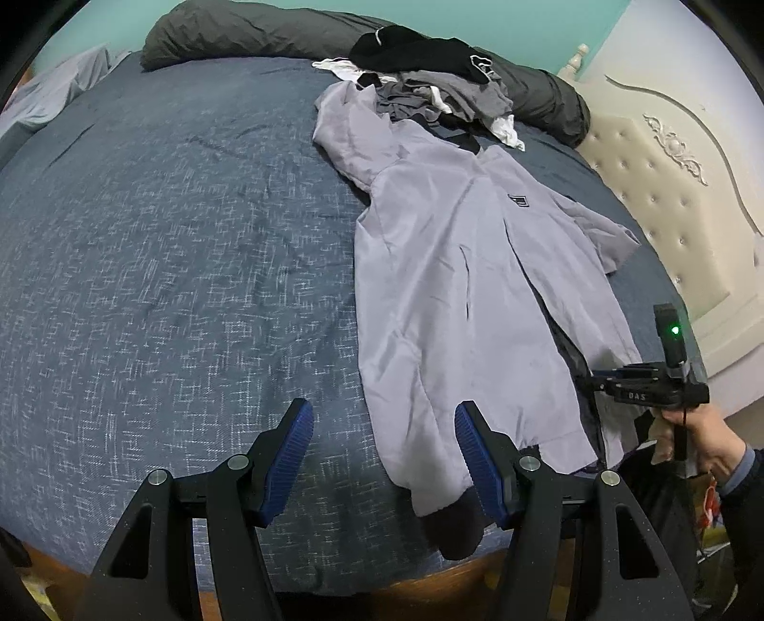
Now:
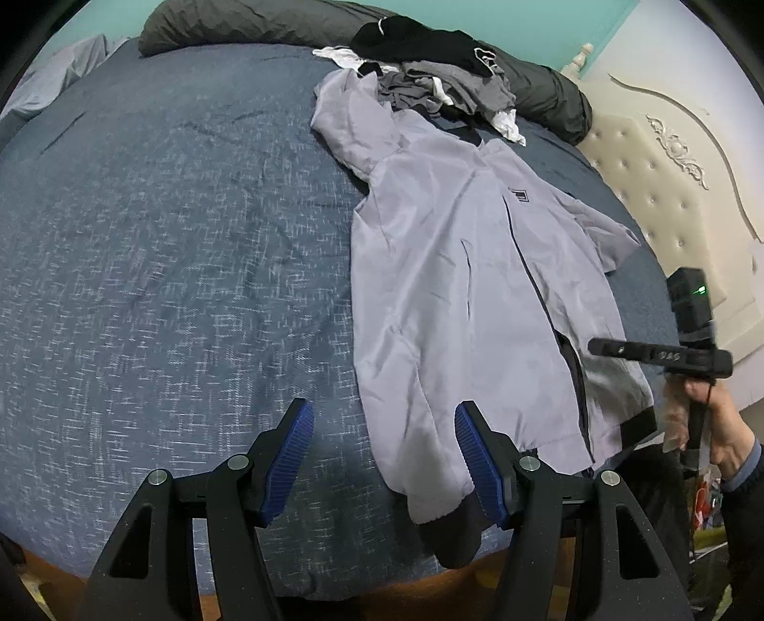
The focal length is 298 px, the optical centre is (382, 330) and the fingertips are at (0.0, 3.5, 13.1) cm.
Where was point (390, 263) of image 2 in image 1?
[392, 270]
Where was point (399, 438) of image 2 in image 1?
[403, 435]
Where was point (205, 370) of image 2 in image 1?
[217, 374]
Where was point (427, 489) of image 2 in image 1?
[430, 482]
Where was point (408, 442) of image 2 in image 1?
[411, 438]
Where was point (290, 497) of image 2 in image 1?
[292, 496]
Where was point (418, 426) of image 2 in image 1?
[420, 423]
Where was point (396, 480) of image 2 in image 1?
[400, 475]
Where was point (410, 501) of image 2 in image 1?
[414, 495]
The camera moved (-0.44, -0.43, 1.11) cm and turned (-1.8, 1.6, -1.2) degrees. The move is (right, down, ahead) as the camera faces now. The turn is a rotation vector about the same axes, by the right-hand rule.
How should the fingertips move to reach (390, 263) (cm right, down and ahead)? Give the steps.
Match in image 1: (392, 270)
Lens distortion: small
Corrected for the turn = (392, 270) rotated by (1.8, -1.6, 1.2) degrees = (385, 260)
Parallax in x = 385 - 390 = -5 px, too small to triangulate
Depth ~ 25.0 cm
Right of the camera ~ 0.6 cm
Down from the camera ~ -5.8 cm
From the fingertips = (right, down, depth) - fingertips = (0.6, -5.8, 25.0) - (0.0, 3.5, 13.1) = (0.6, -9.3, 11.9) cm
Between the fingers? no
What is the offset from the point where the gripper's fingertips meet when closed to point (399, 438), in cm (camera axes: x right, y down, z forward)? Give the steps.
Match in image 1: (403, 435)
Lens distortion: small
Corrected for the turn = (403, 435) rotated by (1.8, -1.6, 1.2) degrees = (392, 425)
Parallax in y = 425 - 438 = -13 px
Pixels from centre = 425 - 330 = 95 px
Depth = (focal length * move down - pixels from centre * move ahead) / parallax = (298 * (-0.43) - 95 * 1.11) / (-13) = (-128.14 - 105.45) / (-13) = -233.59 / (-13) = 18.0 cm
Right of the camera ~ 1.1 cm
Down from the camera ~ 6.8 cm
From the fingertips = (right, down, depth) - fingertips = (1.1, 6.8, 18.0) - (0.0, 3.5, 13.1) = (1.1, 3.3, 4.9) cm
Between the fingers? no
